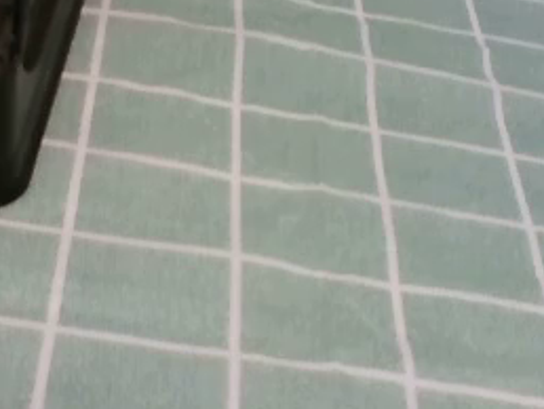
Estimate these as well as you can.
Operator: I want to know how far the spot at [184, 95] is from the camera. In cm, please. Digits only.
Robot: 44.9
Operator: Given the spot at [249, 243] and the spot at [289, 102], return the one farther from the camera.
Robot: spot at [289, 102]
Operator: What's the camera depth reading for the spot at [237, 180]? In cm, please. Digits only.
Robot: 41.9
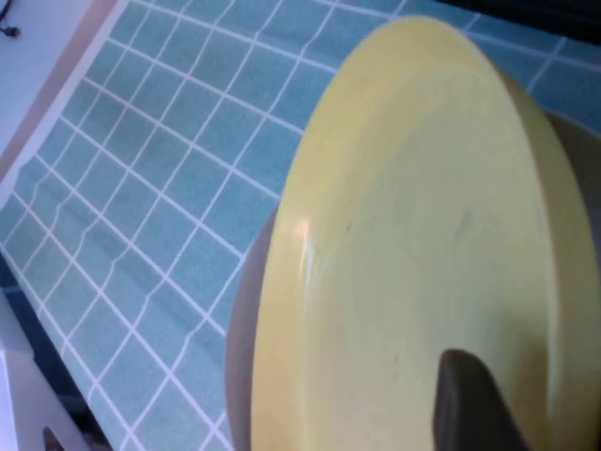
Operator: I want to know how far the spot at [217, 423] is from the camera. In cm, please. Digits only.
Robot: 31.6
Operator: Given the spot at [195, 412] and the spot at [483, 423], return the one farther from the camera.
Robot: spot at [195, 412]
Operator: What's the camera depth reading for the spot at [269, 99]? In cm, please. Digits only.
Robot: 38.7
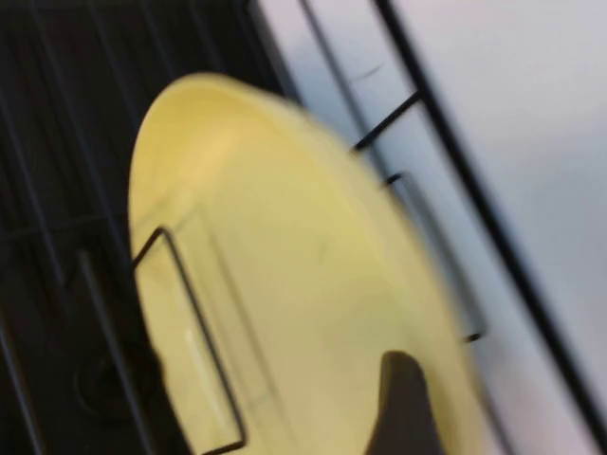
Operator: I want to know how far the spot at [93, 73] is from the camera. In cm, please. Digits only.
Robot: 35.8
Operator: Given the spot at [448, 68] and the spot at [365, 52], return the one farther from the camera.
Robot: spot at [365, 52]
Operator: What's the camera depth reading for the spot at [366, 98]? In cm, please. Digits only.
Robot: 32.0
